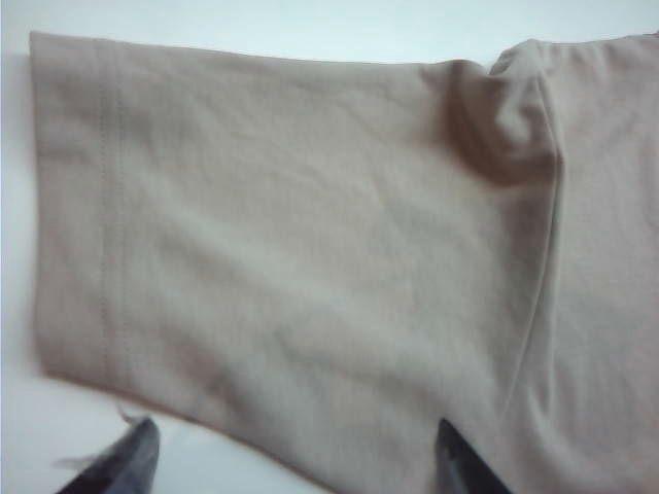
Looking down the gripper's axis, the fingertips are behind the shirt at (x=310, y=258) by 10.0 centimeters.
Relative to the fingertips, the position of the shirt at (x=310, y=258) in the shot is higher.
